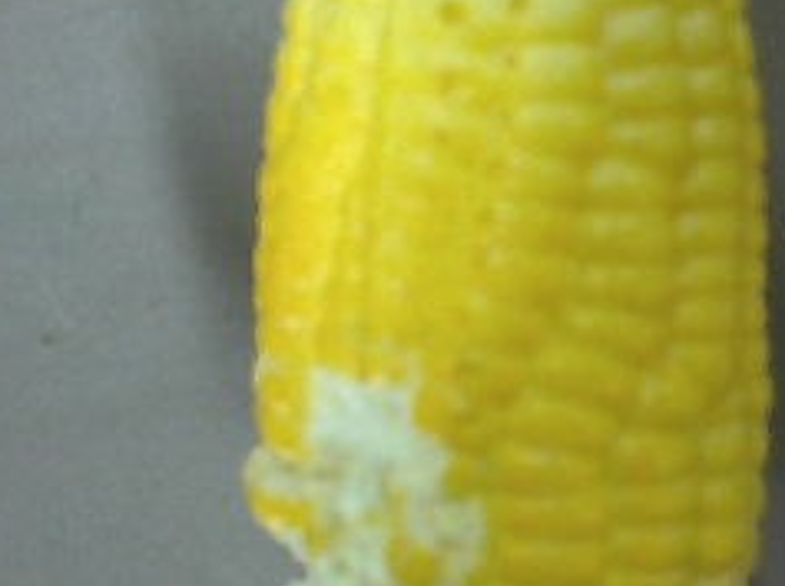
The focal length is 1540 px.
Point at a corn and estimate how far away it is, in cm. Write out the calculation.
Position in the image: (518, 382)
Edges: (262, 214), (761, 237)
Size in the image = √((761 − 262)² + (237 − 214)²) = 500 px
Actual size ≈ 4.2 cm
Distance = focal length × actual size / size in the image = 1540 × 4.2 / 500 = 12.9 cm
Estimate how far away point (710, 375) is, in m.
0.124
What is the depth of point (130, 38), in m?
0.184
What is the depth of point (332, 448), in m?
0.126
